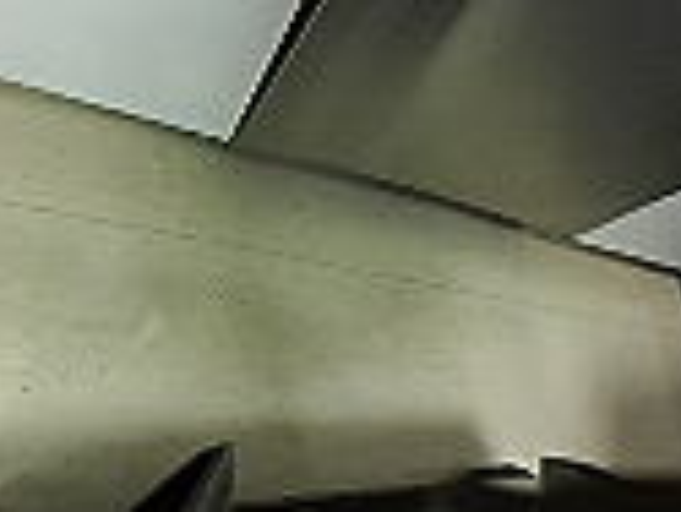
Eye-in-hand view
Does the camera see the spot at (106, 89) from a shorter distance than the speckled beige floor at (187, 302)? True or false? true
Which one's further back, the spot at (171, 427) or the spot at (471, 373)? spot at (471, 373)
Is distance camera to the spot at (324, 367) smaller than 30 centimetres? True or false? false
